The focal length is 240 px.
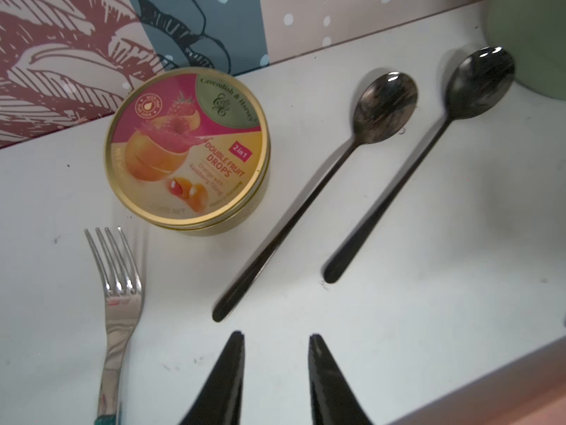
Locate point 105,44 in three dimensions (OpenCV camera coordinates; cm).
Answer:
(-12.0, -10.6, 15.6)

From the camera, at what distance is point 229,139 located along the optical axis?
14.1 cm

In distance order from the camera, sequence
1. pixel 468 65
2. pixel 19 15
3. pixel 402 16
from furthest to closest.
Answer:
pixel 402 16, pixel 468 65, pixel 19 15

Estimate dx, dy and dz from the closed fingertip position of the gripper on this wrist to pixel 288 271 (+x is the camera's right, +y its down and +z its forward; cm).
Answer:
(0.5, -1.1, 6.6)

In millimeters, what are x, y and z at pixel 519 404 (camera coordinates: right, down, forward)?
(141, 107, 146)

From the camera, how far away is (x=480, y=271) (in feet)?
0.538

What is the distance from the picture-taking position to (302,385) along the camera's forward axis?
0.484 ft

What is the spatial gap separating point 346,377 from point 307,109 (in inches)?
7.05

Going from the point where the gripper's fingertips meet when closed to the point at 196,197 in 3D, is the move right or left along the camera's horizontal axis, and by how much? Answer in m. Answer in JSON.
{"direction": "left", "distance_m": 0.047}

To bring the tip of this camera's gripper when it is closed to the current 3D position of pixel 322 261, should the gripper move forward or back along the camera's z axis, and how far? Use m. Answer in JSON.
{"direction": "forward", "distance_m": 0.068}

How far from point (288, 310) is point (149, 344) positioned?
90 mm

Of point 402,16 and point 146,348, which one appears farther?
point 402,16

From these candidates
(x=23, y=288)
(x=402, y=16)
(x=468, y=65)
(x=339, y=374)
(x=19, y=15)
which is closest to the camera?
(x=339, y=374)

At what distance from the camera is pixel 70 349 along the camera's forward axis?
15.0cm

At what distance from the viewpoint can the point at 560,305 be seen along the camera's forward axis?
15.9 centimetres

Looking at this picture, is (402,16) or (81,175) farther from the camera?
(402,16)

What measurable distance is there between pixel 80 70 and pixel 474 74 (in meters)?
0.287

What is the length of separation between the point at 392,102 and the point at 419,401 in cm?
18.3

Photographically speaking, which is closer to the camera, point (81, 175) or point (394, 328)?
point (394, 328)

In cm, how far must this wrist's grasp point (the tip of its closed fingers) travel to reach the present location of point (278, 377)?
7.0

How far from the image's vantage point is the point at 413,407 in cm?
14.5

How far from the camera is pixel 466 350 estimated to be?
0.502ft

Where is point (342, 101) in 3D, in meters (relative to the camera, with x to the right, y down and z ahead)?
(0.048, -0.085, 0.193)

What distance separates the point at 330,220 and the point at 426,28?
7.43 inches

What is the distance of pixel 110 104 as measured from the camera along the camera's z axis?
19.1cm

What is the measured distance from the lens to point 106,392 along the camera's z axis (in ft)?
0.473

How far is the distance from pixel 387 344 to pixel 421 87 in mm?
186
